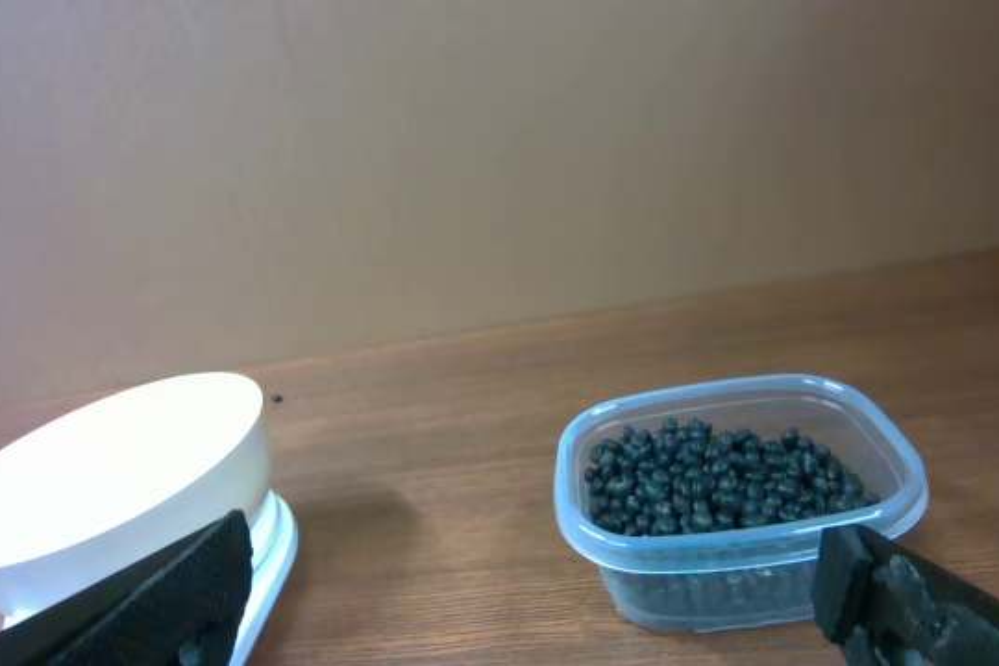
The approach-axis offset between the TCP and the white bowl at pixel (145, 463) is 10.1 inches.
The lateral shift required before the jaws line up with the white bowl is 10.7 inches to the left.
